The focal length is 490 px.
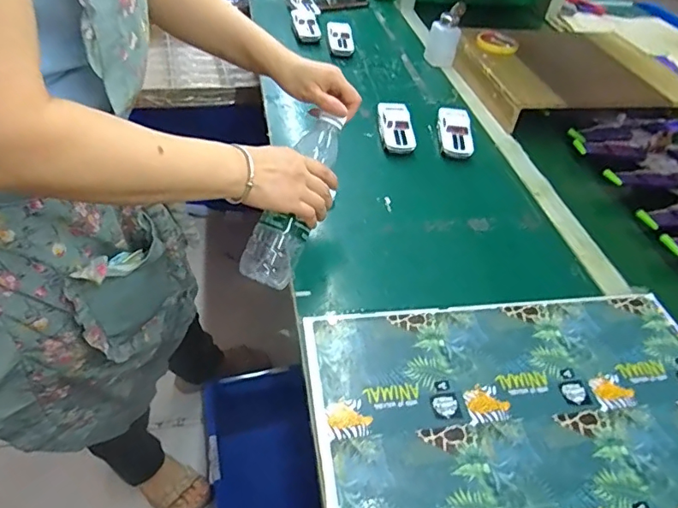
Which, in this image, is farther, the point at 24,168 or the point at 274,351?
the point at 274,351

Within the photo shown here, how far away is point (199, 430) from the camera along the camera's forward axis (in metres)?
1.20

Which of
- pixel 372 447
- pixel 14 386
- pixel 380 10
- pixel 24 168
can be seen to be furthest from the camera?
pixel 380 10

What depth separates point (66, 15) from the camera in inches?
16.13

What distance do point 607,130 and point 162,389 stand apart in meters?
1.16

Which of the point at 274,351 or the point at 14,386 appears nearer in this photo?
the point at 14,386

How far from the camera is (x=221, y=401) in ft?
4.01

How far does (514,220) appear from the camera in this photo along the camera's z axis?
0.73 meters

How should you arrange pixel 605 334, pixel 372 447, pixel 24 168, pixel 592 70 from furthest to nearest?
pixel 592 70
pixel 605 334
pixel 372 447
pixel 24 168

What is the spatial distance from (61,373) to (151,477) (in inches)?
24.81

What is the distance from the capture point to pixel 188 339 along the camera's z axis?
125.8 cm

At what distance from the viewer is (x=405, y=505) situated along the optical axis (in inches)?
16.98

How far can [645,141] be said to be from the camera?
89.5 centimetres

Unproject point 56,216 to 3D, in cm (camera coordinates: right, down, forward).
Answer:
(-27.7, -3.7, 48.5)

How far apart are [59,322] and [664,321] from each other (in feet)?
2.31

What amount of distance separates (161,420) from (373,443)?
913mm

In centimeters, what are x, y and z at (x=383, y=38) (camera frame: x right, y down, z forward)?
(10.9, -52.1, 119.2)

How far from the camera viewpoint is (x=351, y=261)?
0.64 meters

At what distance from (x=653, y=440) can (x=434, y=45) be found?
0.88 meters

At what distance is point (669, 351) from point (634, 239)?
234mm

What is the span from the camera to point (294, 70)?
24.05 inches

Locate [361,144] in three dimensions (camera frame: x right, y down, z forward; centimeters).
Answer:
(3.9, -18.7, 84.6)
